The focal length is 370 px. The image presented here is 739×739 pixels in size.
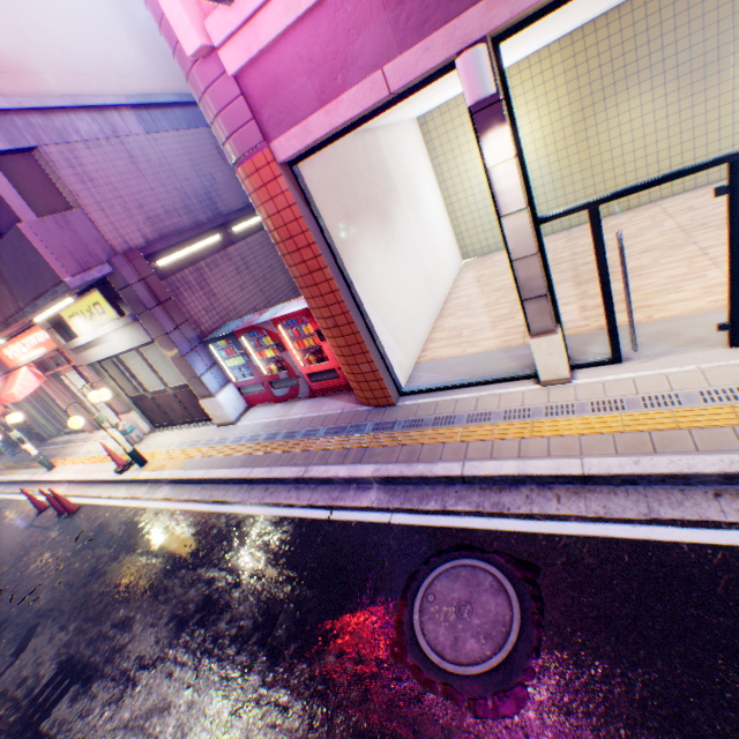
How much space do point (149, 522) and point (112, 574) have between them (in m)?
1.07

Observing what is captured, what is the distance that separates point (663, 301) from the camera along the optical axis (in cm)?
602

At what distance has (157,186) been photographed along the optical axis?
28.2 feet

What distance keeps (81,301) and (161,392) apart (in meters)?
2.80

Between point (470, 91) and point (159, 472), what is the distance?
932cm

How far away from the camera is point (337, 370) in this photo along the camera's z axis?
7.70 metres

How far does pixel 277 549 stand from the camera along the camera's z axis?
5.34 meters

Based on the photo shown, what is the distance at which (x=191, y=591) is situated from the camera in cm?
536

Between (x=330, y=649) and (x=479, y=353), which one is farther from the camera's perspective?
(x=479, y=353)

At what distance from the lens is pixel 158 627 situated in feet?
16.6

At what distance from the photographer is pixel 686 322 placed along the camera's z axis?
17.6 ft

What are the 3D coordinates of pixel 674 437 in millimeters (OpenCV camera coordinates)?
(3274, 724, 3961)

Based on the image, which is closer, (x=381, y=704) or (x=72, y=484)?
(x=381, y=704)

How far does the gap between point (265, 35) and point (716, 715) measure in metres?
7.16

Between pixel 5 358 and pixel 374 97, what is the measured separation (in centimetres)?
1460

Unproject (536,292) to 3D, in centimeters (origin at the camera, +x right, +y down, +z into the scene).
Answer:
(218, -100, 484)

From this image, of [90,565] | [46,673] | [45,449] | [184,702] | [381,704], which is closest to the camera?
[381,704]

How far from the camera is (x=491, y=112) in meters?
3.94

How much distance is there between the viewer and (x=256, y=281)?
1075 cm

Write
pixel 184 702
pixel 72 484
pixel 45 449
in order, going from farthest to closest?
1. pixel 45 449
2. pixel 72 484
3. pixel 184 702

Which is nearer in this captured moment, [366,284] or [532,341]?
[532,341]

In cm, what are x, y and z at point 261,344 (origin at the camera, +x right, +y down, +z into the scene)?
(-244, -56, 834)

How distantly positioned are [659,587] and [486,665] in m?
1.61
